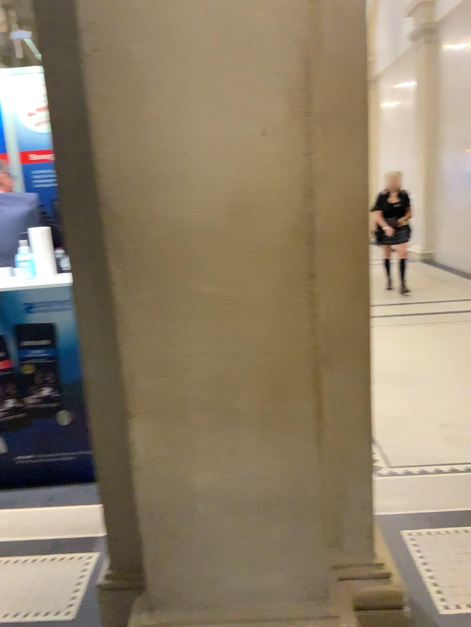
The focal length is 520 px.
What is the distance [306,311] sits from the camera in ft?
4.52

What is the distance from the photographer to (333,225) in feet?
5.03

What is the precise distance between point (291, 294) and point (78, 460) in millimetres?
1993

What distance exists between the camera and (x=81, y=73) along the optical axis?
143cm

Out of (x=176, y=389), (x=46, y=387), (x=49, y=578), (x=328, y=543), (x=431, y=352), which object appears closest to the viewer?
(x=176, y=389)

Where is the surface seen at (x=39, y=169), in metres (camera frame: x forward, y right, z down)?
(3.18, -1.20, -0.87)

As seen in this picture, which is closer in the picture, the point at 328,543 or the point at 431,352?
the point at 328,543

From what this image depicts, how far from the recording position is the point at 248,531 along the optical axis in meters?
1.52

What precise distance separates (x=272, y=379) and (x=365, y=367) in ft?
1.25

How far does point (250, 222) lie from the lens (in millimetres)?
1324

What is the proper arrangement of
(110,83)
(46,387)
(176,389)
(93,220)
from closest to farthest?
(110,83) → (176,389) → (93,220) → (46,387)

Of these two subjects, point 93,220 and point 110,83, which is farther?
point 93,220

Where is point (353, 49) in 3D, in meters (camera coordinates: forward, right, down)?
(1.43, 0.32, -0.72)

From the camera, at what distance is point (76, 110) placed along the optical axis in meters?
1.48

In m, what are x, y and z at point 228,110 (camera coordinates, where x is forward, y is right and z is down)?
(1.27, -0.02, -0.49)

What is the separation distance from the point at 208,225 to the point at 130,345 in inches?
15.0

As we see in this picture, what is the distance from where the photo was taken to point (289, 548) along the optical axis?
1531 mm

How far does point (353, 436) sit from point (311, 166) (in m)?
0.85

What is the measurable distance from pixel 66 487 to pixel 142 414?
168cm

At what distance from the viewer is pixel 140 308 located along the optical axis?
137cm

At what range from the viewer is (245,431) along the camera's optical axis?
1448mm

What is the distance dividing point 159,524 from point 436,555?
1.26m

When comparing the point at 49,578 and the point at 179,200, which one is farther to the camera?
the point at 49,578
